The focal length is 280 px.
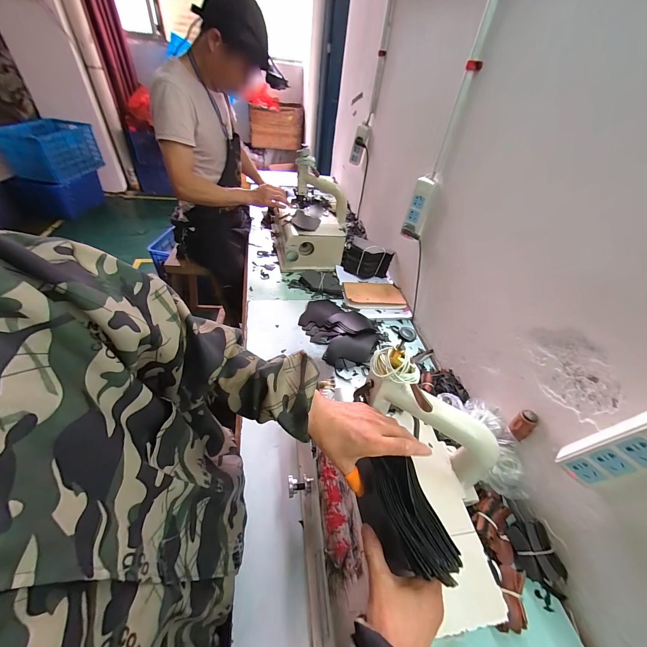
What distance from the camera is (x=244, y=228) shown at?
1172mm

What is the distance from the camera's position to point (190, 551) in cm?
29.5

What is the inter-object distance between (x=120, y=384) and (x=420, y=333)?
814 millimetres

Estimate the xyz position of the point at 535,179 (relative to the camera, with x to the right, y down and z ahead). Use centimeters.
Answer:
(53.4, -36.4, 70.9)

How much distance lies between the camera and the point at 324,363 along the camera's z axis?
768 mm

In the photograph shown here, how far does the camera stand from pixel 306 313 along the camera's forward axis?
34.15 inches

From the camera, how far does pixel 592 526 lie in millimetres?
434

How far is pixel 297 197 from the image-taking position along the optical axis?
1102 mm

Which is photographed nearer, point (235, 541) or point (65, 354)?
point (65, 354)

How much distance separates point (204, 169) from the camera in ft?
3.12

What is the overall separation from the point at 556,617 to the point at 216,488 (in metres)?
0.58

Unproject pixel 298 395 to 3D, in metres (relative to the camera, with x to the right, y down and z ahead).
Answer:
(-0.031, 0.087, 0.341)

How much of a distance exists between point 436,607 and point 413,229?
0.81 metres

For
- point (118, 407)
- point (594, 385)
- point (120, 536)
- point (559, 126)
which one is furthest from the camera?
point (559, 126)

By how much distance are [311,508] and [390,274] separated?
821 millimetres

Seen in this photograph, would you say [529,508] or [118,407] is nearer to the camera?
[118,407]

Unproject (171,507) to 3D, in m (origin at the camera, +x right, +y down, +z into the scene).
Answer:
(-0.153, 0.185, 0.283)

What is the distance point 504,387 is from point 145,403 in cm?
63.2

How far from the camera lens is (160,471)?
27.0cm

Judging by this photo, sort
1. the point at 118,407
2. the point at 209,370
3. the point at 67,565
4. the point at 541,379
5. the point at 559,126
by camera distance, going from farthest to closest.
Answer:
the point at 559,126, the point at 541,379, the point at 209,370, the point at 118,407, the point at 67,565

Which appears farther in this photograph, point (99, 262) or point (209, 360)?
point (209, 360)

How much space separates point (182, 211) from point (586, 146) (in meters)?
1.19

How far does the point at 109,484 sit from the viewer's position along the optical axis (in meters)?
0.22
